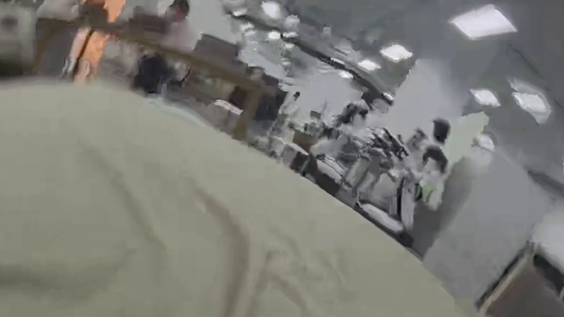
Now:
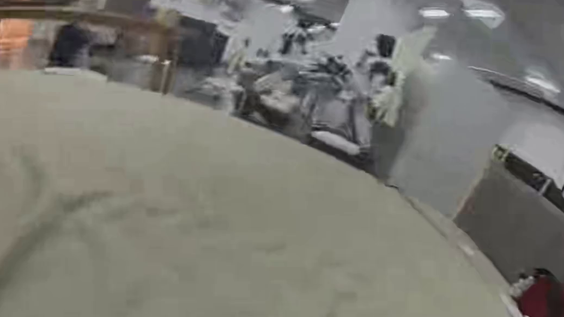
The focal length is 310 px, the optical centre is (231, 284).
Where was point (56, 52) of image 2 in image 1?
[143, 79]
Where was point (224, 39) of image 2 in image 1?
[283, 95]
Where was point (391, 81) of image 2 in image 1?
[442, 167]
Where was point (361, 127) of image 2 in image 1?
[406, 207]
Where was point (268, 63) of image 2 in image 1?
[326, 129]
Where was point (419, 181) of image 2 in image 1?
[451, 266]
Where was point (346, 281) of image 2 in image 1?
out of view
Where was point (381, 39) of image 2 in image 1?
[438, 123]
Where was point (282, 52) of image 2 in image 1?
[342, 120]
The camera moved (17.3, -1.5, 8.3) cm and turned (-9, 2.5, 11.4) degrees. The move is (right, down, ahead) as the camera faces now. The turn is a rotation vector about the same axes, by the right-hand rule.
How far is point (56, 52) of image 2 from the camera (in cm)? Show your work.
Match in image 1: (143, 79)
Lens distortion: too large to triangulate
Estimated depth ≈ 165.0 cm
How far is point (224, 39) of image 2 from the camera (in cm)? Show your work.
Match in image 1: (283, 95)
Lens distortion: too large to triangulate
Estimated depth ≈ 559.0 cm
